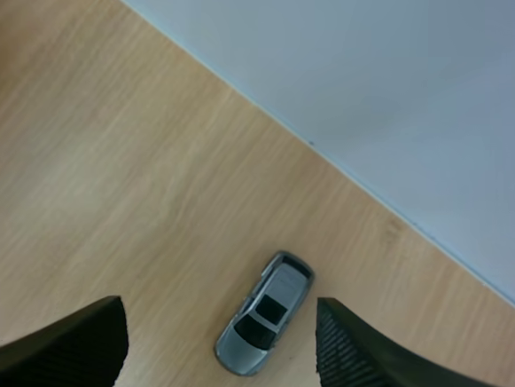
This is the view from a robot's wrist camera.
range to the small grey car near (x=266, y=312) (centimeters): 17
